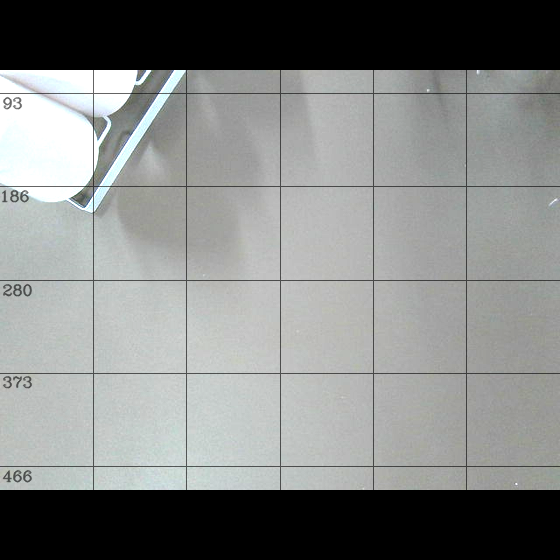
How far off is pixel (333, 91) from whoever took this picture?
About 379 millimeters.
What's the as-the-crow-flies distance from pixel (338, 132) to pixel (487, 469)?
About 332 millimeters.
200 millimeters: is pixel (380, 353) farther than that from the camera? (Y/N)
Y.
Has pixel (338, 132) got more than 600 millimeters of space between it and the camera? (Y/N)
N.
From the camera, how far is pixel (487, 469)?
About 360 millimeters.
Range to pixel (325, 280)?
About 377 millimeters.
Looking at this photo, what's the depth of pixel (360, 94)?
About 376 millimeters.
